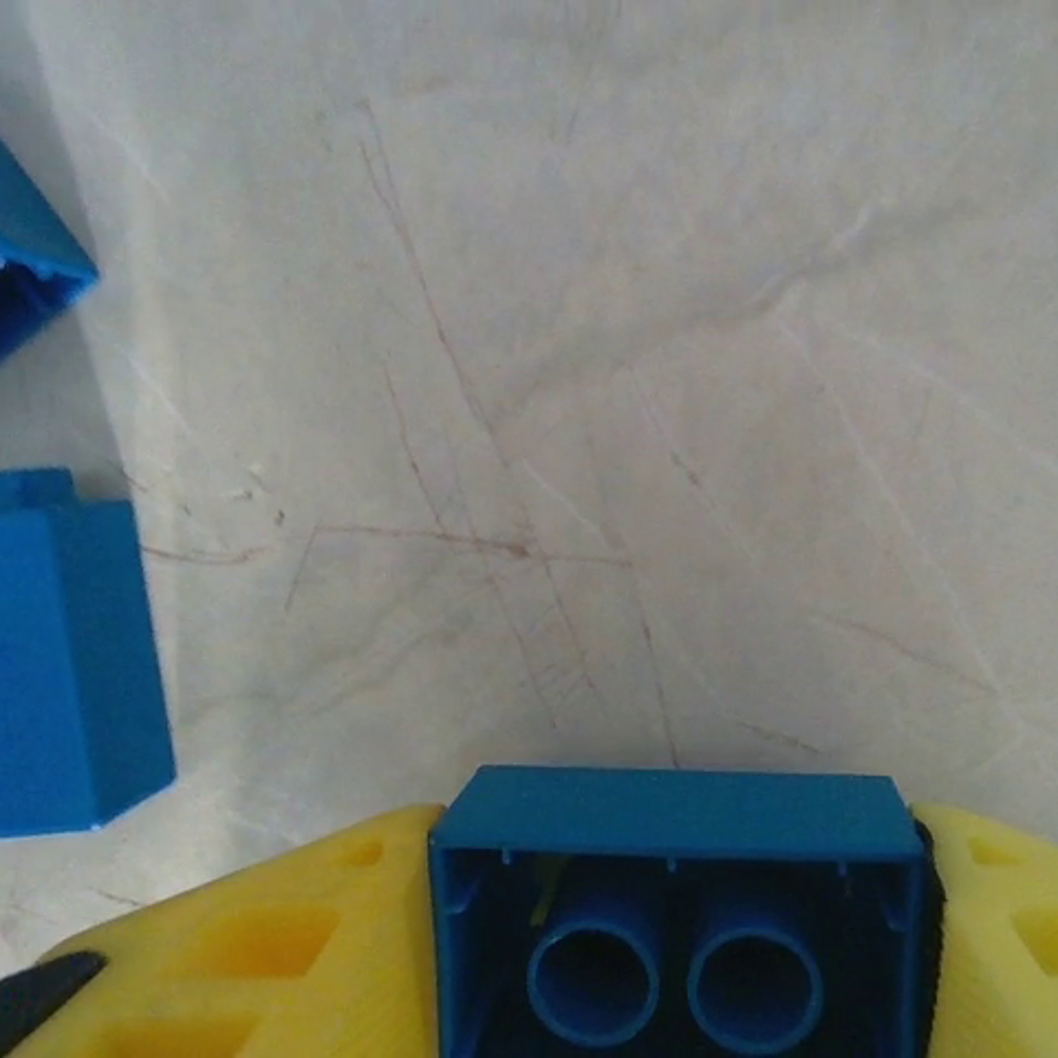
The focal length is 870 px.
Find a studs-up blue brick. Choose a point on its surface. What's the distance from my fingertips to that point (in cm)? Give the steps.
Where the fingertips would meet: at (673, 858), depth ≈ 9.3 cm
Studs-up blue brick: at (65, 706), depth ≈ 9.9 cm
Ahead = object depth − fingertip depth = 9.9 − 9.3 = 0.6 cm
Right of the fingertips ≈ -7.0 cm
Down from the fingertips ≈ -1.5 cm
Total distance = √(ahead² + right² + down²) = √(0.6² + (-7.0)² + (-1.5)²) = 7.2 cm
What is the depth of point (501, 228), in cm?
10.6
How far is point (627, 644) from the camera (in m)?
0.110
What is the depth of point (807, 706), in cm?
11.0
